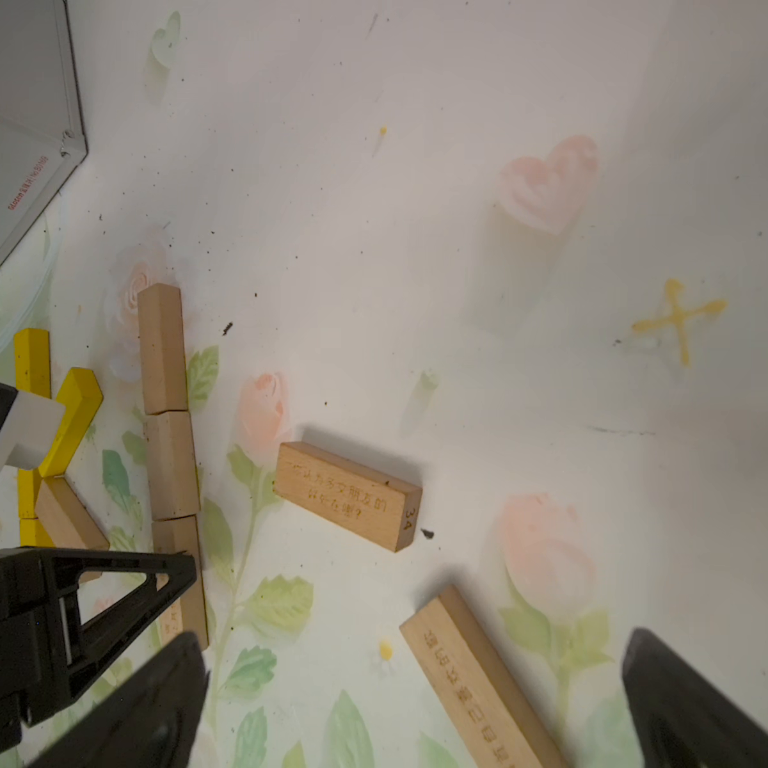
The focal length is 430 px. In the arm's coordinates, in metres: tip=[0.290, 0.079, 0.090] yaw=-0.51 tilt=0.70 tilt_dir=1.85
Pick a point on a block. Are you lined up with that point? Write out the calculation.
Block: pixel (506, 737)
Where the gripper would land, going straight down: (525, 543)
Offset right in the picture ~ -0.003 m
Offset up in the picture ~ -0.061 m
Picture right, in the arm's axes = (cos(yaw), sin(yaw)) = (cos(-0.51), sin(-0.51)) = (0.873, -0.488)
Picture up, in the arm's axes = (-sin(yaw), cos(yaw)) = (0.488, 0.873)
Move = offset right * picture right + offset up * picture up = -0.003 * (0.873, -0.488) + (-0.061) * (0.488, 0.873) = (-0.032, -0.052) m
Target = tip + move = (0.290, 0.079) + (-0.032, -0.052) = (0.258, 0.027) m
Distance to move = sqrt((-0.032)**2 + (-0.052)**2) = 0.061 m
Lined up (within 0.02 m)? 0.061 >= 0.02, so no
